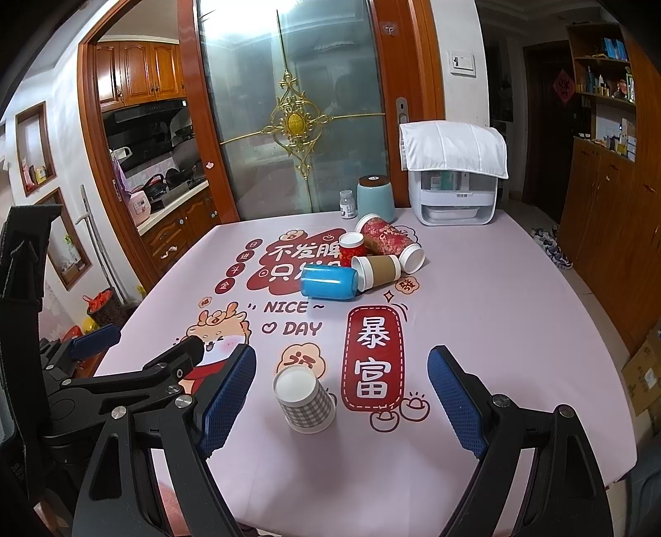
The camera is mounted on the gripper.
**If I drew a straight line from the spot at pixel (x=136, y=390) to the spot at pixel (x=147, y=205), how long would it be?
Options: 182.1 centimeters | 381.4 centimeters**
182.1 centimeters

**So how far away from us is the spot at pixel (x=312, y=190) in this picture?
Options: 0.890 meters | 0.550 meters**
0.890 meters

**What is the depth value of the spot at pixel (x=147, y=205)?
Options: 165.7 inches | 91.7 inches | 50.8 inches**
50.8 inches

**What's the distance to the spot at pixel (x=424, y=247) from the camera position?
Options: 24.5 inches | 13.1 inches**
24.5 inches

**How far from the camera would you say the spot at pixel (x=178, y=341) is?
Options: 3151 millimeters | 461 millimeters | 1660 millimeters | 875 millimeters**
461 millimeters

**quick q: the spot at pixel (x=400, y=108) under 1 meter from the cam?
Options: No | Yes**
Yes

